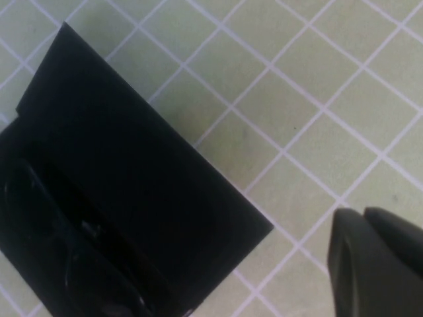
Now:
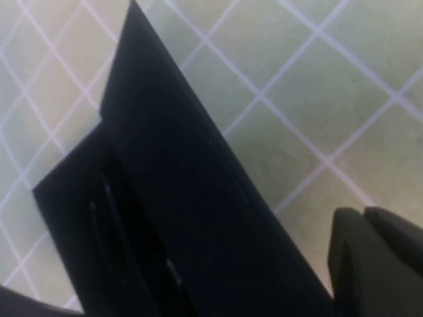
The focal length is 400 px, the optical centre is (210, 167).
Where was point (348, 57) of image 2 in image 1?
[201, 82]
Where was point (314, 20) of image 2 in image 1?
[179, 58]
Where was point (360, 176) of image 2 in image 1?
[212, 155]
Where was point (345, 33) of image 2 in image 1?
[198, 67]
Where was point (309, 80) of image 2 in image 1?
[178, 96]
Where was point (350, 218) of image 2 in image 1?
on the gripper
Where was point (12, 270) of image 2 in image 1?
out of view
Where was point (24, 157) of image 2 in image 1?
out of view
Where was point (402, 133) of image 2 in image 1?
[235, 128]
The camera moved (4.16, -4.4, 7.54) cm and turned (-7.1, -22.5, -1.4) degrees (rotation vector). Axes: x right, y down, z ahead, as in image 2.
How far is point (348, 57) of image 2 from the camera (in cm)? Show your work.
In image 1: (201, 82)
Lens distortion: small
Corrected for the turn = (201, 82) rotated by (7.1, 22.5, 1.4) degrees = (371, 21)
Shift in y = 21 - 57 = -36 px
Pixels from centre = 21 - 167 = -146 px
Depth = (focal length * move down - pixels from centre * move ahead) / shift = (400 * (-4.4) - (-146) * 7.54) / (-36) = (-1760 - (-1100.84)) / (-36) = -659.16 / (-36) = 18.3 cm
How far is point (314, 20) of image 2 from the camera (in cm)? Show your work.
In image 1: (179, 58)
Lens distortion: small
Corrected for the turn = (179, 58) rotated by (7.1, 22.5, 1.4) degrees = (347, -4)
Shift in x = 347 - 314 = 33 px
Pixels from centre = 347 - 210 = 137 px
Depth = (focal length * move right - pixels from centre * move ahead) / shift = (400 * 4.16 - 137 * 7.54) / 33 = (1664 - 1032.98) / 33 = 631.02 / 33 = 19.1 cm
